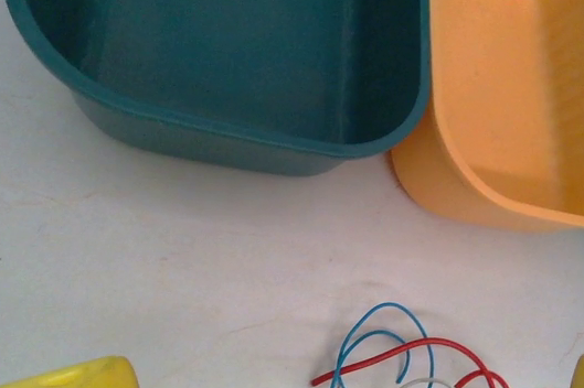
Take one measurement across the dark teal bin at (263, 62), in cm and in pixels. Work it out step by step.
Actual size ≈ 15.2 cm
Edges: (43, 63), (428, 63)
Apparent size = 428 - 43 = 385 px
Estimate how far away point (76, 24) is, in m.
0.188
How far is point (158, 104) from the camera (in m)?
0.210
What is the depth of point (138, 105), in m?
0.146
